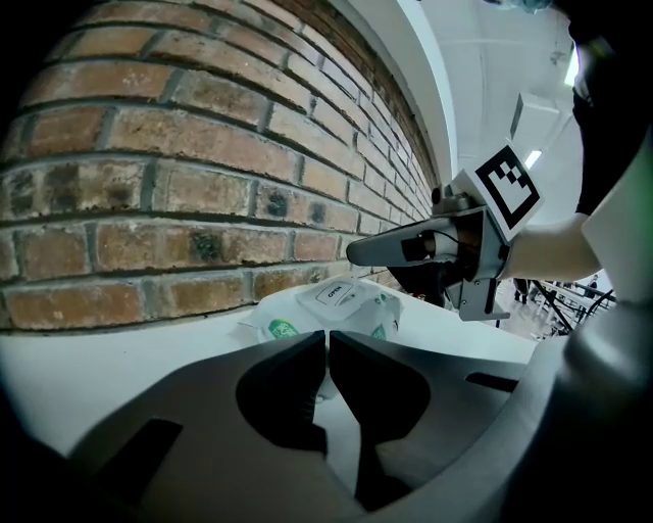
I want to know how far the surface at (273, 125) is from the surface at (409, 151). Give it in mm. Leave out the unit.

611

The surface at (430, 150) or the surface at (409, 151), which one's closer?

surface at (409, 151)

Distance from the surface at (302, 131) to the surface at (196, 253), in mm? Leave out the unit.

224

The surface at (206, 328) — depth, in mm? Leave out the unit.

151

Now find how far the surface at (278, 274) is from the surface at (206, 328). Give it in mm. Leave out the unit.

124

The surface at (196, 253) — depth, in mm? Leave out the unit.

142

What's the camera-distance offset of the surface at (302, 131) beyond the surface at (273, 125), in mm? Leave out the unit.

32

